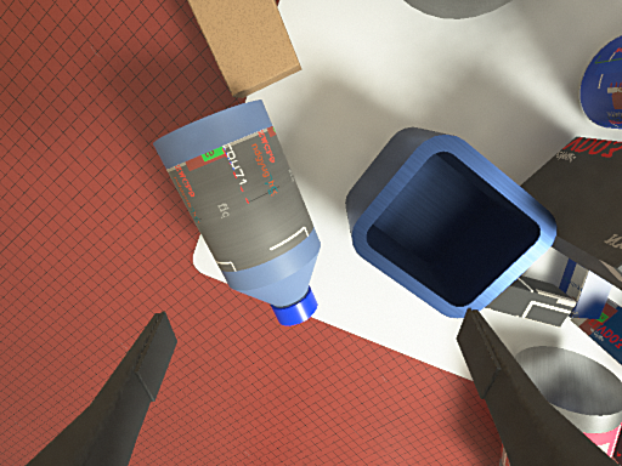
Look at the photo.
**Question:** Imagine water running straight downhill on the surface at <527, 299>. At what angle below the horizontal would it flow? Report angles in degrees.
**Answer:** about 0 deg

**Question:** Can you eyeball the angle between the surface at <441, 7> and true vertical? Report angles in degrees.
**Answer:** about 0 deg

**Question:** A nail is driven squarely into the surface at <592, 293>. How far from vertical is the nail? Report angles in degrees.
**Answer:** about 0 deg

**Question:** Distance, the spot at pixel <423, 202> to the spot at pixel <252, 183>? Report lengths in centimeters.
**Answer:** about 11.9 centimetres

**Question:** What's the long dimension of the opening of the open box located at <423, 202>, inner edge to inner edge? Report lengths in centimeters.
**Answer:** about 7.3 centimetres

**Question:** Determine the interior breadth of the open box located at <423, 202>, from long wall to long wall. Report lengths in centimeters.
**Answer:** about 6.1 centimetres

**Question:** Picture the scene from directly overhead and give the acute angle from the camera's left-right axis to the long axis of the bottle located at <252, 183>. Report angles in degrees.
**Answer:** about 69 deg

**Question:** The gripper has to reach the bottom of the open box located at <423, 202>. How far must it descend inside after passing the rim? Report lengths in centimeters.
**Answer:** about 5.8 centimetres

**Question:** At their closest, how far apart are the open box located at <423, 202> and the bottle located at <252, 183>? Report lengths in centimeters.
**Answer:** about 2.1 centimetres

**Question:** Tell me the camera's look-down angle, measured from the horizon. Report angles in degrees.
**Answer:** about 69 deg

